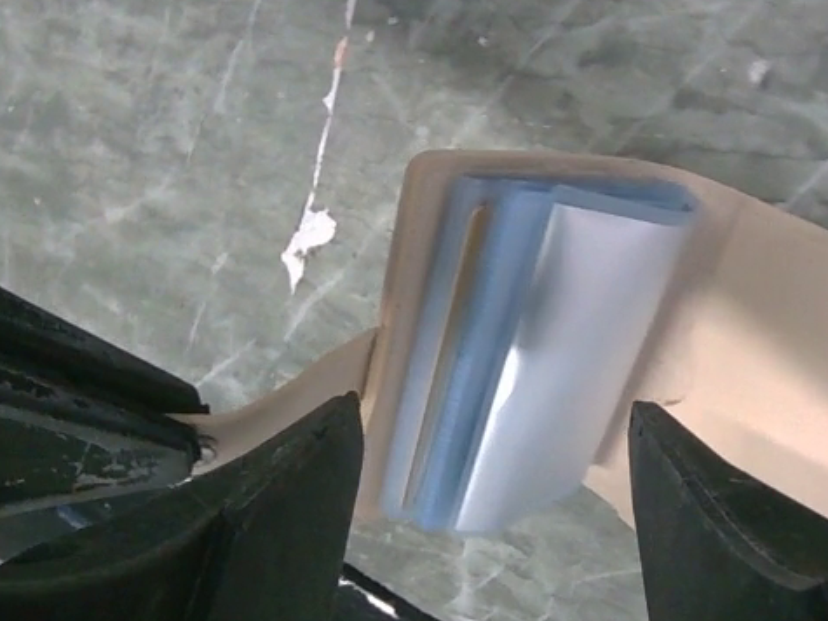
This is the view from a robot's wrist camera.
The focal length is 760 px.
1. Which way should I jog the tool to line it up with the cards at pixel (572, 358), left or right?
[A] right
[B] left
A
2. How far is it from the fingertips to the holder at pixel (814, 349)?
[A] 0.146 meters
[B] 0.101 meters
B
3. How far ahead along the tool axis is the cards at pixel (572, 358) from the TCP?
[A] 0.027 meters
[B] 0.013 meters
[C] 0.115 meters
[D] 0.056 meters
A
